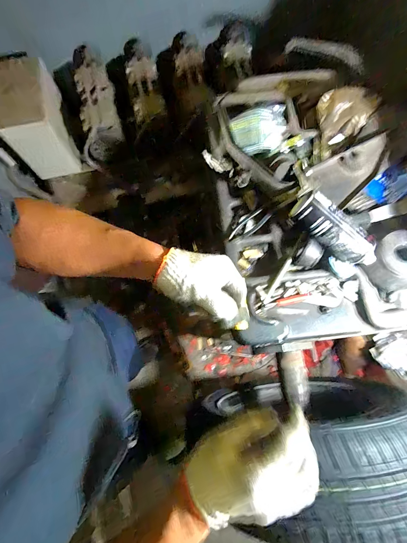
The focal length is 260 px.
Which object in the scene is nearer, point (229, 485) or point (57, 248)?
point (229, 485)

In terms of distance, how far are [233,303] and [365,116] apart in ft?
1.88

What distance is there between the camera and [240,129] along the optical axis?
0.63 metres

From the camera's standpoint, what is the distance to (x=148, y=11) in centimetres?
92.1

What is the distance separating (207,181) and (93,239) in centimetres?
88.8

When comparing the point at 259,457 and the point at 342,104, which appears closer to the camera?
the point at 259,457

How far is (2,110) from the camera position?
796 mm

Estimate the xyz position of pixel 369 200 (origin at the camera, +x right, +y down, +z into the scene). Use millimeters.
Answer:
(372, -160, 590)

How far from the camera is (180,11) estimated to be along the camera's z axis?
37.01 inches

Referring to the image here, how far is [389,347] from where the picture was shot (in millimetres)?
994

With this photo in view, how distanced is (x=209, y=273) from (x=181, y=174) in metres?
0.91

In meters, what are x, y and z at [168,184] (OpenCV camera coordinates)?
(-0.153, -0.381, 1.159)

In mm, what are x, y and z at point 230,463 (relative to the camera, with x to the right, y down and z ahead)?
(27, 192, 264)

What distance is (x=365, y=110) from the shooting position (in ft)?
1.96

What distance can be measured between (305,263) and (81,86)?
3.130 ft

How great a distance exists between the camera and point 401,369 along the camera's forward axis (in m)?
1.00

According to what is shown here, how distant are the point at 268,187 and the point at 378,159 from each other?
24.2 centimetres

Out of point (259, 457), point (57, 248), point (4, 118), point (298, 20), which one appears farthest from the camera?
point (298, 20)

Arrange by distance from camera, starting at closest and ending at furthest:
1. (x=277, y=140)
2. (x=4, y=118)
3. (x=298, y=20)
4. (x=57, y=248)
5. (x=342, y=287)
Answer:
(x=57, y=248) < (x=342, y=287) < (x=277, y=140) < (x=4, y=118) < (x=298, y=20)

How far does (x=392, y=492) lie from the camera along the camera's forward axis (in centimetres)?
36.9

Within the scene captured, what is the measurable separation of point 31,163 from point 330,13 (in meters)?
1.14

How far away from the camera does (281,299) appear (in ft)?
1.82
